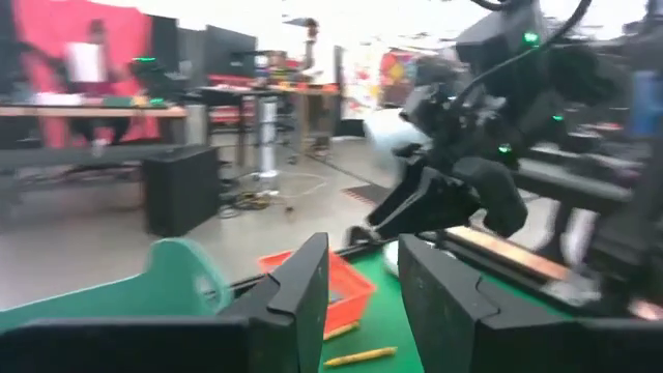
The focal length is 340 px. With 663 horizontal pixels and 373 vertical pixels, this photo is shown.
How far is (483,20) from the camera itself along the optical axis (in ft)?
1.01

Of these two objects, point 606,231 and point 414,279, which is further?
point 606,231

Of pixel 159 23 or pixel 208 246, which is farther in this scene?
pixel 159 23

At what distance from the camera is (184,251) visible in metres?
0.42

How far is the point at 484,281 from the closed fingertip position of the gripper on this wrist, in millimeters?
43

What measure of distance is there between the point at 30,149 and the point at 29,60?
2.378 feet

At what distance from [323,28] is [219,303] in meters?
4.95

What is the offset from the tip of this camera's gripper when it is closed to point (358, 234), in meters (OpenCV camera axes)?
(0.042, 0.077, 0.604)

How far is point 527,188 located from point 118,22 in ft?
12.17

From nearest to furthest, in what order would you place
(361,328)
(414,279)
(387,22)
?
(414,279) → (361,328) → (387,22)

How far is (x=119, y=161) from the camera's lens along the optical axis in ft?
8.05

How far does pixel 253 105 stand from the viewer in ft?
12.17

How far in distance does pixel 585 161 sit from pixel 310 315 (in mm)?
1110

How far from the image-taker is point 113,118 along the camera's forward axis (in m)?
2.61

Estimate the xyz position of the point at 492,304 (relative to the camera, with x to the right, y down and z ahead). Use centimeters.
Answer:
(3.0, 2.1, 6.3)

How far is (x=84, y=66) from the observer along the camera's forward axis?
2.22 meters

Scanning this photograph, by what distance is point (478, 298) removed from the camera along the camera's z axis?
64mm

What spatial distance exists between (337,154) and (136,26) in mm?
2959

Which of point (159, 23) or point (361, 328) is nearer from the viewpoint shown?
point (361, 328)

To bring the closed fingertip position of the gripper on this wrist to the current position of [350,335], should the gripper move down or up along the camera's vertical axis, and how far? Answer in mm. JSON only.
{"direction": "down", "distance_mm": 181}

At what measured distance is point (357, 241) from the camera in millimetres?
707

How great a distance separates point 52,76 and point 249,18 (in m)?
2.42

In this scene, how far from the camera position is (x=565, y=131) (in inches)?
12.52

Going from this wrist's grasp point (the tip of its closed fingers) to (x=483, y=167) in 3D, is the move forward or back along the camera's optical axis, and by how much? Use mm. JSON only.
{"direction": "forward", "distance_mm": 130}

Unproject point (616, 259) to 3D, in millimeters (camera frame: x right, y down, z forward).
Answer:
(405, 100, 476)

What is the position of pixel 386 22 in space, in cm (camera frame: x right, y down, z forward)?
(80.4, -256.7, 512.3)

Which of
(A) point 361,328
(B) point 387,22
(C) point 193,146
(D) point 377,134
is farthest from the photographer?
(B) point 387,22
